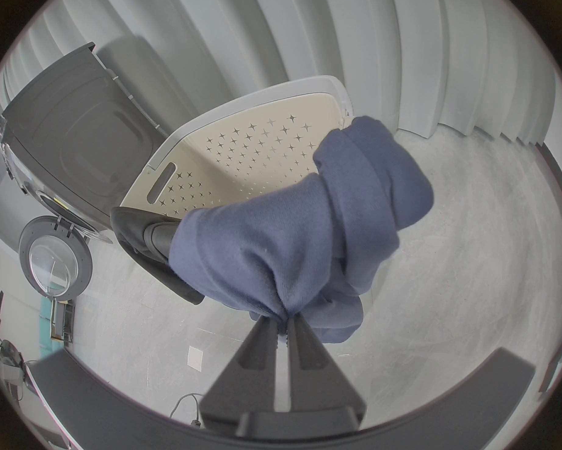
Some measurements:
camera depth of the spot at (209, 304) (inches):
17.8
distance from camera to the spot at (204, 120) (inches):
10.8
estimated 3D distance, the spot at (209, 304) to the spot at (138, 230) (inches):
14.6
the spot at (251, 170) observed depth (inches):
15.0
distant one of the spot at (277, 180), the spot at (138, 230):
spot at (277, 180)
